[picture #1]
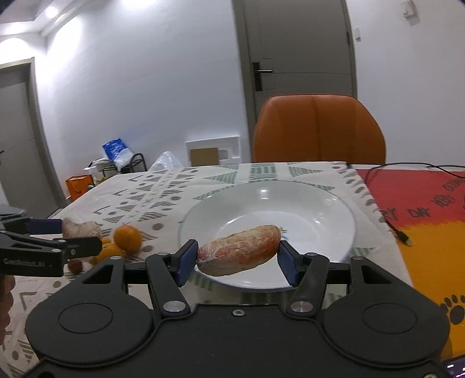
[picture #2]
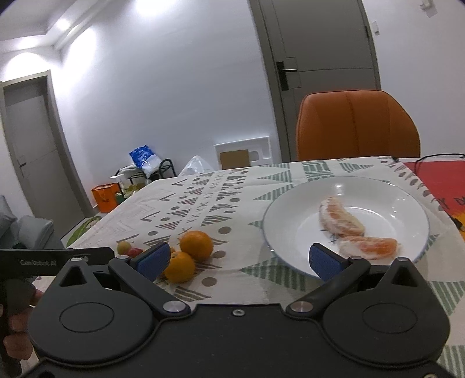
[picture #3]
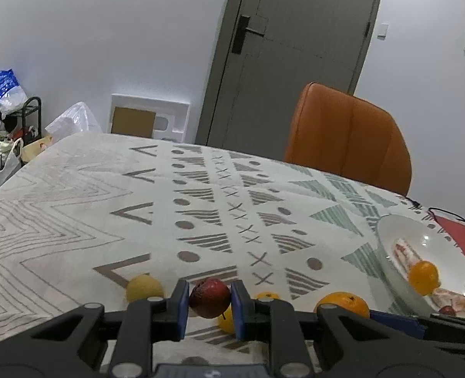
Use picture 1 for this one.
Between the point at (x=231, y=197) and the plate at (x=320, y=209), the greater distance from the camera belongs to the point at (x=231, y=197).
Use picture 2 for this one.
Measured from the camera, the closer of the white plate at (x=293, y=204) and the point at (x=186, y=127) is the white plate at (x=293, y=204).
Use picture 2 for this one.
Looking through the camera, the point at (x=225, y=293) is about 0.21 m away.
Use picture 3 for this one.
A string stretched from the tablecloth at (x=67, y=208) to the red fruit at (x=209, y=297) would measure 0.19 m.
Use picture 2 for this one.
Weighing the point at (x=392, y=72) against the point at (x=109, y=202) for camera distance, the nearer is the point at (x=392, y=72).
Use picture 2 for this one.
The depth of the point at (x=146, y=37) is 1.45 m.
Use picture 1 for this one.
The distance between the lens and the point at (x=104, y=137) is 1.84 m.
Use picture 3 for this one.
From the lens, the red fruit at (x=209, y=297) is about 0.13 m away.
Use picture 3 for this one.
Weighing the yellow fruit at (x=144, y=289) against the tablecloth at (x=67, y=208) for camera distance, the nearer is the yellow fruit.
